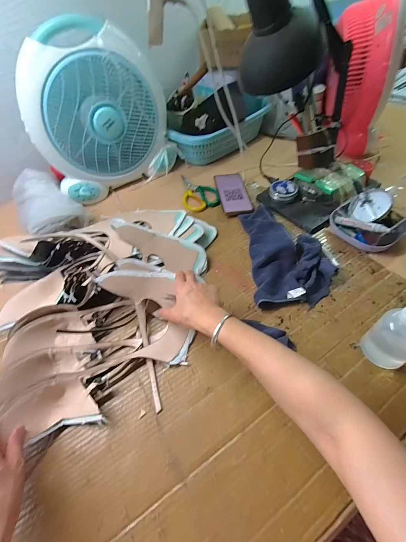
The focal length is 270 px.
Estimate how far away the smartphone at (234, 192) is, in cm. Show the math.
Opposite edges: (226, 174), (239, 214)
Actual size across the view ≈ 11.3 cm
Size in pixels = √((239 − 226)² + (214 − 174)²) = 42 px
Distance from the camera = focal length × actual size ÷ size in pixels = 270 × 11.3 ÷ 42 = 72.6 cm
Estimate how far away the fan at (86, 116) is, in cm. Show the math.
Opposite edges: (58, 15), (122, 186)
Actual size across the view ≈ 47.2 cm
Size in pixels = √((122 − 58)² + (186 − 15)²) = 183 px
Distance from the camera = focal length × actual size ÷ size in pixels = 270 × 47.2 ÷ 183 = 69.6 cm
